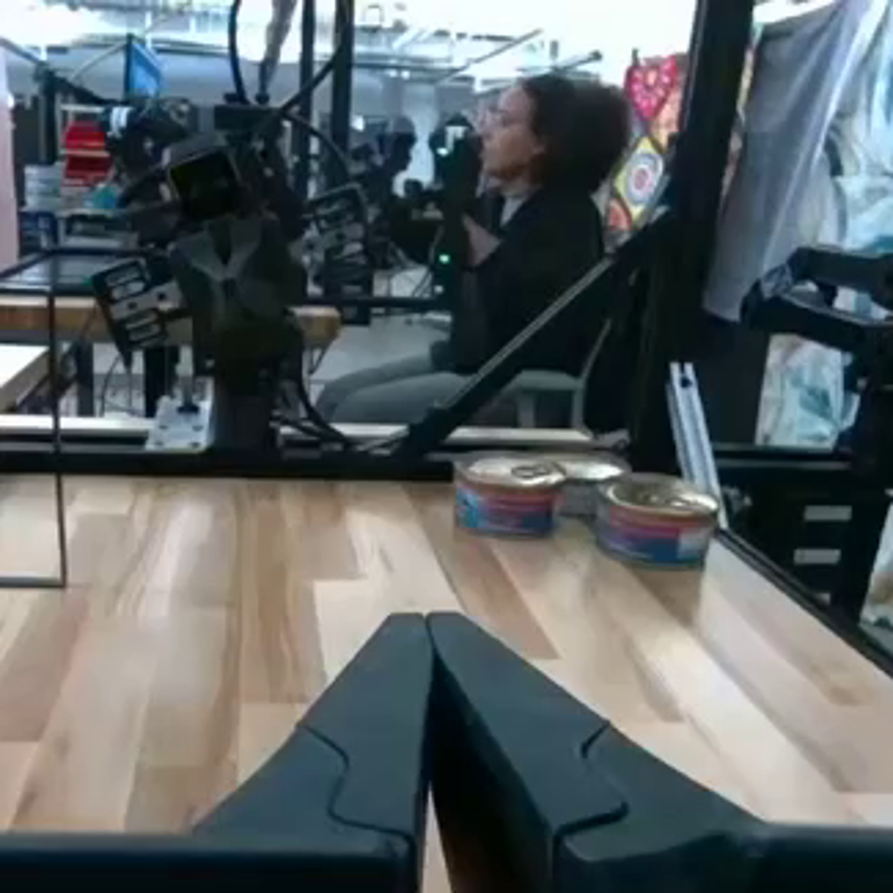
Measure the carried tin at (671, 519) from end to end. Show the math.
Real size: about 8.0 cm
Opposite edges: (597, 519), (715, 519)
Apparent size = 715 - 597 = 118 px
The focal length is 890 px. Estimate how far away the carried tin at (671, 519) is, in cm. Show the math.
Depth = focal length * real size / apparent size = 890 * 8.0 / 118 = 60.3 cm
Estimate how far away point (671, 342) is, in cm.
76.0
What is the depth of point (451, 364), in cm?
222.4
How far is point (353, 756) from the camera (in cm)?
6.8
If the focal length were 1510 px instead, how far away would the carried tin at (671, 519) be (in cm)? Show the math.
Depth = focal length * real size / apparent size = 1510 * 8.0 / 118 = 102.4 cm
